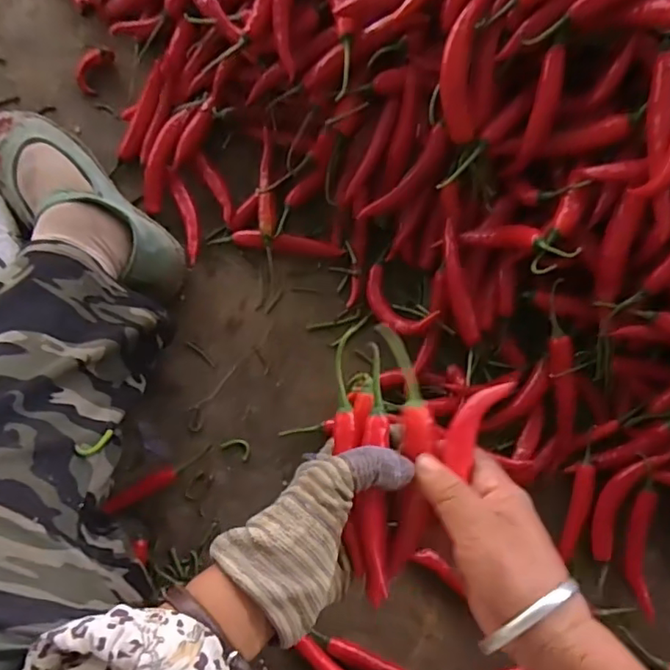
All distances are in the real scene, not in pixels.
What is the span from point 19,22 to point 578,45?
510mm

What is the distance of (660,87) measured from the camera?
390 millimetres

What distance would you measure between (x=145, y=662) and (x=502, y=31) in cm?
45.2

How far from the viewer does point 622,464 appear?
457 millimetres

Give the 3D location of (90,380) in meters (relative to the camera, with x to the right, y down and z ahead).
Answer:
(-0.166, 0.034, 0.395)

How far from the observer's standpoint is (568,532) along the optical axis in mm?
464

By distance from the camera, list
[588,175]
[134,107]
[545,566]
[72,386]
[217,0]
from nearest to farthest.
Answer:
[545,566]
[72,386]
[588,175]
[217,0]
[134,107]

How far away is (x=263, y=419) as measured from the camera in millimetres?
520

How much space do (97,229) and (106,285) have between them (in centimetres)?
5.1

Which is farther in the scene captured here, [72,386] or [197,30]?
[197,30]

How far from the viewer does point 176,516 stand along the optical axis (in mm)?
503

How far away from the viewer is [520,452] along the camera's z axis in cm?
47.8

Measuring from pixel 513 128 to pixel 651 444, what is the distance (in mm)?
262

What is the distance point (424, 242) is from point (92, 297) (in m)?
0.268

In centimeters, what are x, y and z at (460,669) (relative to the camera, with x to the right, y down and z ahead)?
(10.5, 28.0, 44.9)

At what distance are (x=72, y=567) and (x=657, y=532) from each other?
0.440 metres

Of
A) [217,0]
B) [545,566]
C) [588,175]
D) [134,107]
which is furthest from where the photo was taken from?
[134,107]

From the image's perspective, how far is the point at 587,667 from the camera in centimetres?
24.3

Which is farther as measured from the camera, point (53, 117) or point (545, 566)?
point (53, 117)

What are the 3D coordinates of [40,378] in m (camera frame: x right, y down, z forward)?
(-0.180, 0.029, 0.356)

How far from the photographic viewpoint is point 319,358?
0.525m

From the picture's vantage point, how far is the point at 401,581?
0.469m

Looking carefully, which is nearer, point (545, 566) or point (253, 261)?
point (545, 566)
